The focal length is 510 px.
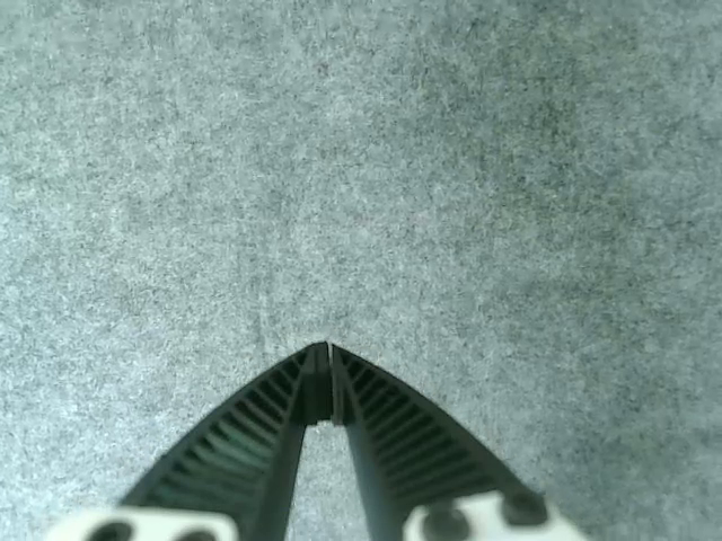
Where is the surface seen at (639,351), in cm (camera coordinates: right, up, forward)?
(13.4, -3.8, 24.5)

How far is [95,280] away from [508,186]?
208 mm

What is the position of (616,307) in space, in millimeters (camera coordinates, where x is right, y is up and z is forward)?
(122, -17, 243)

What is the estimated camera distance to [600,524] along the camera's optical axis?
0.848 ft

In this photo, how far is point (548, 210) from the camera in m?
0.238

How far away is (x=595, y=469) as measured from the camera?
0.255 metres

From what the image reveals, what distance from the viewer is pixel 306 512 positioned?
0.269 metres

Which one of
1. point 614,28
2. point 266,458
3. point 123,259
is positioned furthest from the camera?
point 123,259

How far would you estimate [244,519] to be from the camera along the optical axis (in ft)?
0.245

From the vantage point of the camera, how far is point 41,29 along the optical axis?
24.2 centimetres

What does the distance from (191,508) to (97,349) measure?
0.218 m

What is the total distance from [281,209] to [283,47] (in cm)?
7.3

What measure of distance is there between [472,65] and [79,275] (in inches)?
8.50

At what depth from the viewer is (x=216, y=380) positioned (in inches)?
10.33

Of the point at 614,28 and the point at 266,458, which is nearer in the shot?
the point at 266,458

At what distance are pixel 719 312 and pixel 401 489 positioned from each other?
0.229 m

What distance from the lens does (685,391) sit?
9.72 inches

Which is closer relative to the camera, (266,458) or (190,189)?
(266,458)

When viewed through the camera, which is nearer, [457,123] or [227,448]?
[227,448]

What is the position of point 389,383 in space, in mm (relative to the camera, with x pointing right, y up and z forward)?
(7, -24, 110)

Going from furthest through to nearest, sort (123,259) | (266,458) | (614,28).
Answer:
(123,259) > (614,28) > (266,458)

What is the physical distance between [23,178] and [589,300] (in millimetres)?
283

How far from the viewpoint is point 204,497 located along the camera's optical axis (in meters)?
0.078
